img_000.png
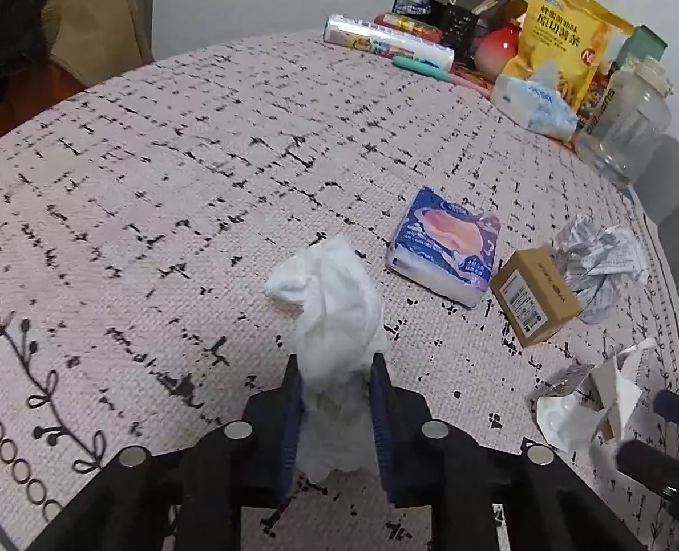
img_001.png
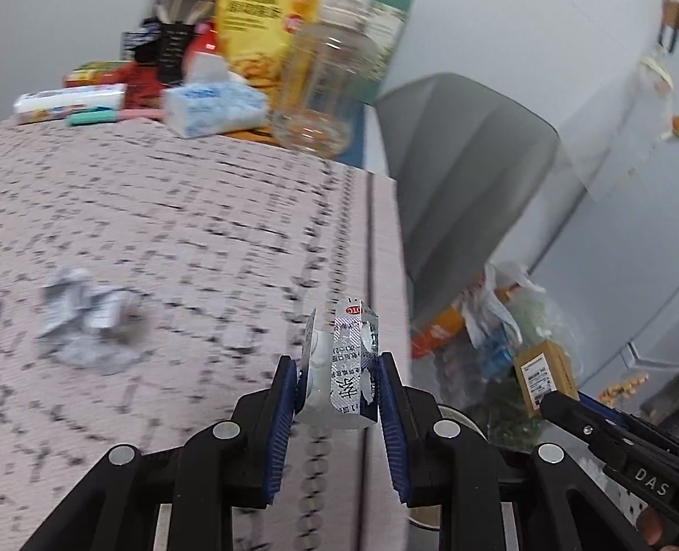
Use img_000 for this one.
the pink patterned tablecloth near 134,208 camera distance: 17cm
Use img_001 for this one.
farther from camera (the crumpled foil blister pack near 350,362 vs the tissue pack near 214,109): The tissue pack
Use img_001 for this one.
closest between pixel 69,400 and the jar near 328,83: Pixel 69,400
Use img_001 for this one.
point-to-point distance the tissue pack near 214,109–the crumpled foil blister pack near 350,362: 42cm
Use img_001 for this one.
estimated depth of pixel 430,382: 118cm
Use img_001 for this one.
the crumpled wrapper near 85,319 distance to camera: 15cm
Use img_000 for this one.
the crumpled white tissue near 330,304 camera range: 13cm
